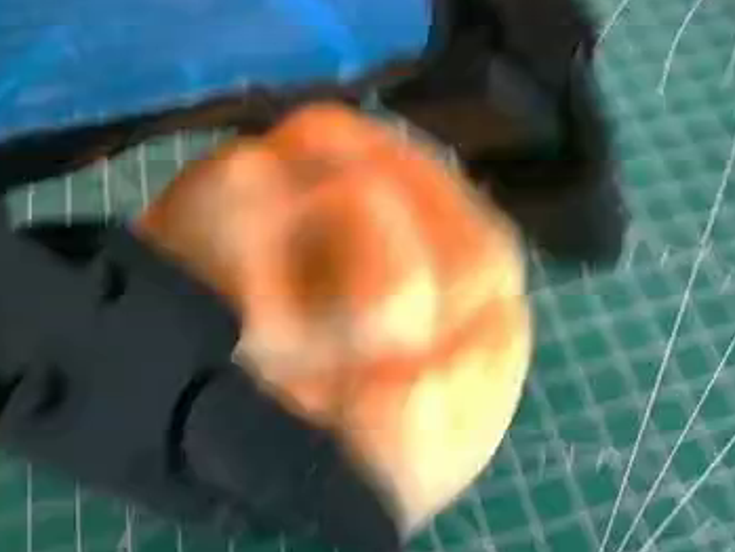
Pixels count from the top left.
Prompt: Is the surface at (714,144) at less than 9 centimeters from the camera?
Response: No.

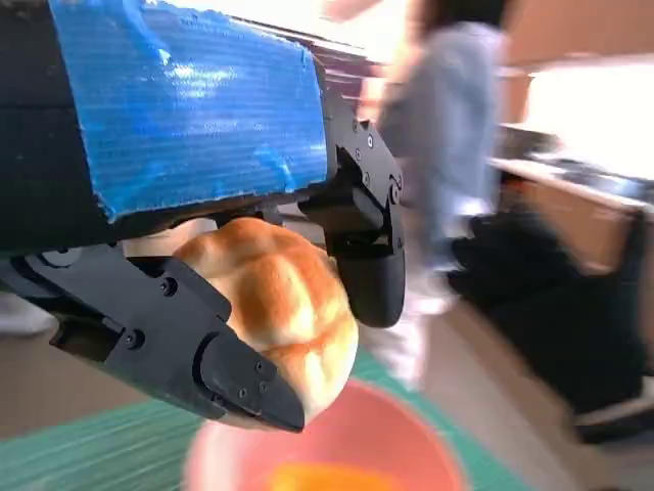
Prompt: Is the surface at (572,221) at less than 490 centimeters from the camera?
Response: Yes.

